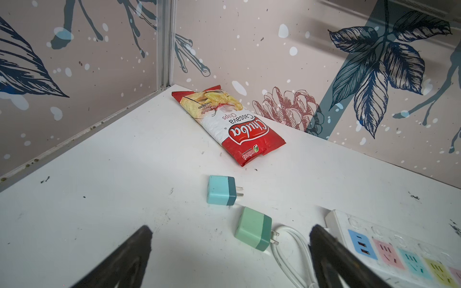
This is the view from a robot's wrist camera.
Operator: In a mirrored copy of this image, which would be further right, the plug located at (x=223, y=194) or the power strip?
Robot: the plug
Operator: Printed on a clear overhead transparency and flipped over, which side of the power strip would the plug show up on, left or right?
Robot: right
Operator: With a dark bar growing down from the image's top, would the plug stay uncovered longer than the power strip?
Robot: no
